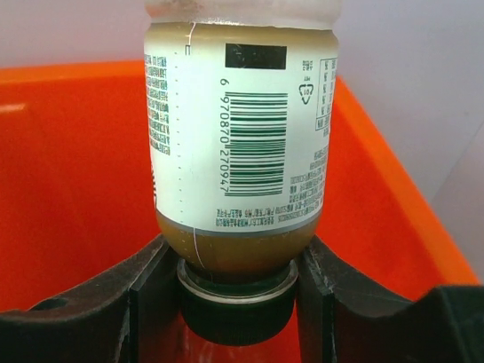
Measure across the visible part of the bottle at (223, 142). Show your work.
Physical span ≈ 4.5 cm
Endpoints: (150, 142), (328, 142)
Span in the image = 328 - 150 = 178 px
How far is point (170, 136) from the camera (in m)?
0.09
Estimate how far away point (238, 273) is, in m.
0.10
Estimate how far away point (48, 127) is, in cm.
29.2
